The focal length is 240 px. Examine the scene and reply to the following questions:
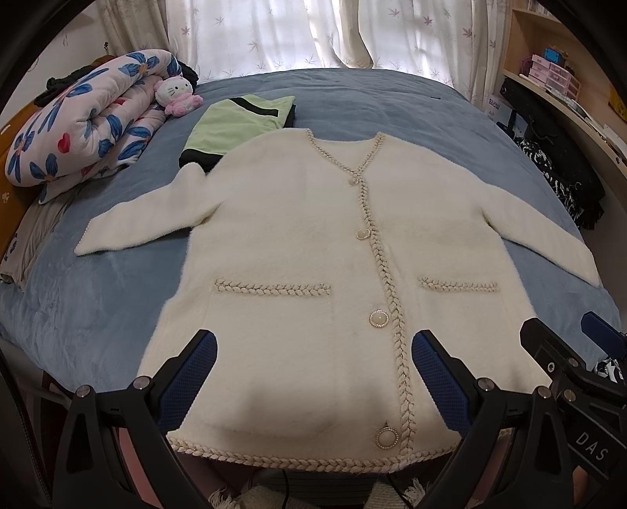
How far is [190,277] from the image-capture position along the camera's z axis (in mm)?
311

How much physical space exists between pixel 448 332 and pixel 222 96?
1.116 metres

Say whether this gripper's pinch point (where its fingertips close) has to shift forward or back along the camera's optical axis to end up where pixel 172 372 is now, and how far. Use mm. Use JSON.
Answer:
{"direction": "back", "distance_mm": 57}

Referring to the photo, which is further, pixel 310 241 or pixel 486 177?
pixel 486 177

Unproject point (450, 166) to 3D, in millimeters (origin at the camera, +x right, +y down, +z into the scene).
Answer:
(317, -226, 452)

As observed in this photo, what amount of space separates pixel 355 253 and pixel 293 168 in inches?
9.05

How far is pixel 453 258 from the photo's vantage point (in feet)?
1.036

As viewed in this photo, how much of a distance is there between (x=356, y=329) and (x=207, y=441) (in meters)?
0.203

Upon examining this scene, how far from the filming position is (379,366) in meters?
0.223

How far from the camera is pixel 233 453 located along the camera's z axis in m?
0.174

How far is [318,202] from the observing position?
38.7 centimetres

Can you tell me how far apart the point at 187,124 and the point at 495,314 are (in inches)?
38.16

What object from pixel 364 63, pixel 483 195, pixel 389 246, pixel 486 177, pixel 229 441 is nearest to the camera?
pixel 229 441

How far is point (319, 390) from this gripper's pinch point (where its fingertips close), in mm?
122

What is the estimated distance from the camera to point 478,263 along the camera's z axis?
0.309m

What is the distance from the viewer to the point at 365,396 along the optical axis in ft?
0.673

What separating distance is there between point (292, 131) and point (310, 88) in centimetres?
45.0

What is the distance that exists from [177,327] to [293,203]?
0.259m

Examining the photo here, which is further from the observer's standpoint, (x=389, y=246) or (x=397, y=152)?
(x=397, y=152)

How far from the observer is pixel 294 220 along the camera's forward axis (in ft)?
1.199

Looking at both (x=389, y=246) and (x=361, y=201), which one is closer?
(x=389, y=246)

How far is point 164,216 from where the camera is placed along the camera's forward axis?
1.267ft

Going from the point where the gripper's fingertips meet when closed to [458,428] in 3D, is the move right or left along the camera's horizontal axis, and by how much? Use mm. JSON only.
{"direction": "right", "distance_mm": 51}

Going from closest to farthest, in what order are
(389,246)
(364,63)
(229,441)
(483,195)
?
1. (229,441)
2. (389,246)
3. (483,195)
4. (364,63)

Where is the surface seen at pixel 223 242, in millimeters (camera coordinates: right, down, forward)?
(-133, -35, 345)

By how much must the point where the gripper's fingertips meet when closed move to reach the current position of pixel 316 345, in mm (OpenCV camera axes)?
(5, 50, 116)

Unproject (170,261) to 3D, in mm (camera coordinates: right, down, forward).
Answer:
(-229, -7, 343)
